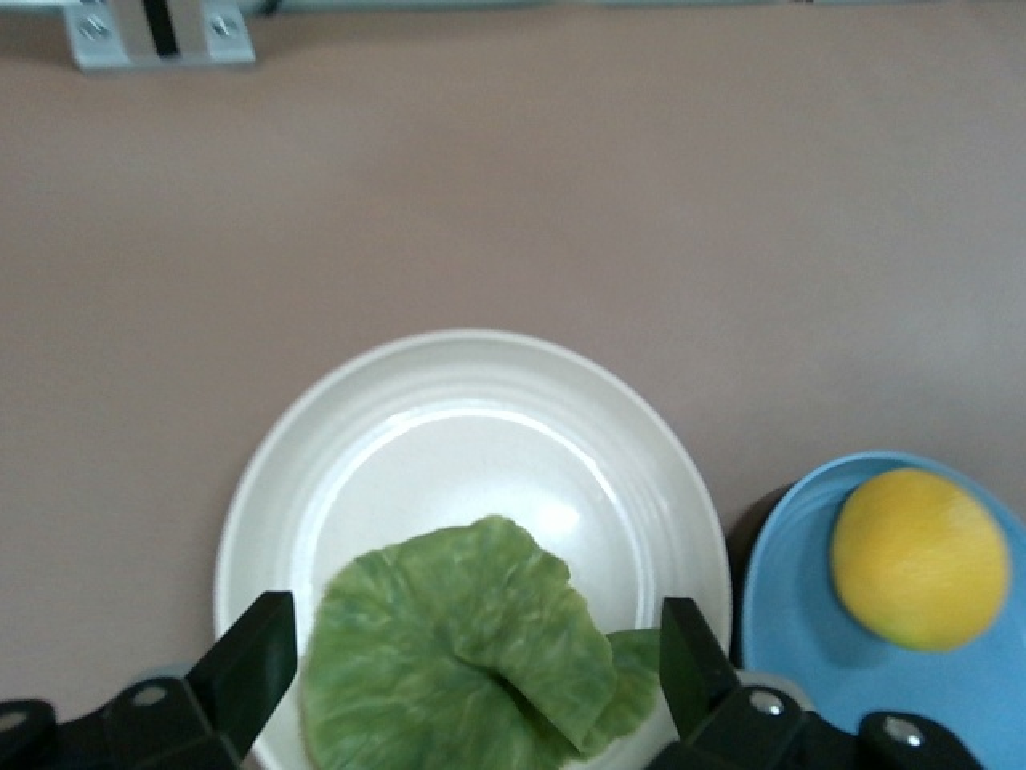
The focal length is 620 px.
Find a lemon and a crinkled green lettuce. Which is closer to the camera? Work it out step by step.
Lemon: pixel (920, 562), depth ≈ 26.1 cm
Crinkled green lettuce: pixel (457, 656), depth ≈ 22.9 cm
Depths: 22.9 < 26.1
Closer: crinkled green lettuce
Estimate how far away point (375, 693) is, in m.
0.217
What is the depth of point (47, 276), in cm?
25.1
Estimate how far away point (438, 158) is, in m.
0.332
